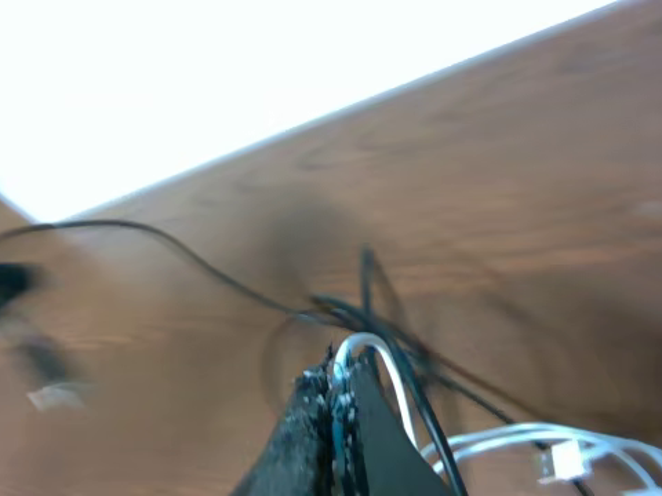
In the depth comparison of the spot at (10, 285) and the spot at (483, 243), the closer one is the spot at (10, 285).
The range from the camera to the spot at (509, 32) is 54.3 centimeters.
The z-distance from the camera to the spot at (476, 451) is 29.3 centimeters.
Along the optical axis, the spot at (28, 76) is offset behind the spot at (271, 405) by 28.0 centimeters.
